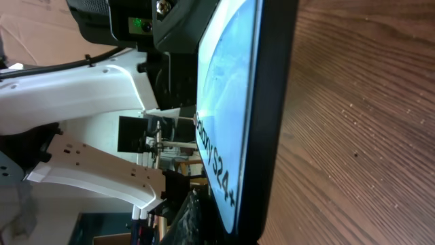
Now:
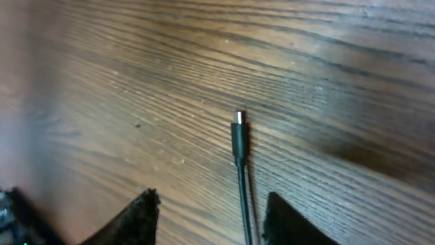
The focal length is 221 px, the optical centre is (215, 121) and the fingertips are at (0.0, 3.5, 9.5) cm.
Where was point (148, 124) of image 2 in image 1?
[369, 158]
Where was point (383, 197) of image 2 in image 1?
out of view
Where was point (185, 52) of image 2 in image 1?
out of view
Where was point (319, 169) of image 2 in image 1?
out of view
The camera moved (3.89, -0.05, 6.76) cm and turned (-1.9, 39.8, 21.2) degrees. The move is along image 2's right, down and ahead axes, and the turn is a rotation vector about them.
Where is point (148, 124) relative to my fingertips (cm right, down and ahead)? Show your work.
In image 1: (369, 158)
Lens distortion: small
Without the rotation = (369, 158) rotated by (1.9, -39.8, -21.2) degrees = (200, 123)
Disparity in x = 200 - 148 = 52 px
Pixels from centre = 200 - 215 = -15 px
Depth = (focal length * move right - pixels from centre * move ahead) / disparity = (221 * 3.89 - (-15) * 6.76) / 52 = (859.69 - (-101.4)) / 52 = 961.09 / 52 = 18.5 cm
Right of the camera = (x - centre x) * depth / focal length = (148 - 215) * 18.5 / 221 = -5.6 cm
Down from the camera = (y - centre y) * depth / focal length = (124 - 121) * 18.5 / 221 = 0.3 cm
Offset = (right, down, depth) - fingertips = (-5.6, 0.3, 18.5) - (0.0, 3.5, 9.5) = (-5.6, -3.2, 9.0) cm
Would closing now pinch that exact spot? no
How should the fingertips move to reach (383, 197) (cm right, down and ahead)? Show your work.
In image 1: out of view, so can't triangulate
Depth by eye: about 10.5 cm
Right of the camera = (x - centre x) * depth / focal length = (383 - 215) * 10.5 / 221 = 8.0 cm
Down from the camera = (y - centre y) * depth / focal length = (197 - 121) * 10.5 / 221 = 3.6 cm
Offset = (right, down, depth) - fingertips = (8.0, 3.6, 10.5) - (0.0, 3.5, 9.5) = (8.0, 0.1, 1.0) cm
Would closing now pinch that exact spot? no
